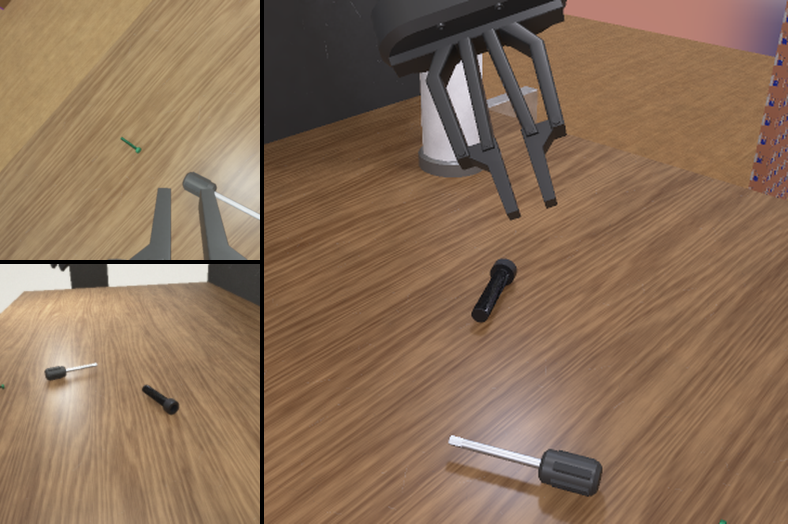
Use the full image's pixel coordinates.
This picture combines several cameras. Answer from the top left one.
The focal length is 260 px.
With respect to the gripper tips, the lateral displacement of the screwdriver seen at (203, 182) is 3.4 centimetres right.
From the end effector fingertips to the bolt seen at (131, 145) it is 25.4 centimetres.
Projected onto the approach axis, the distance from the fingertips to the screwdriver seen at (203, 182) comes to 13.9 centimetres.
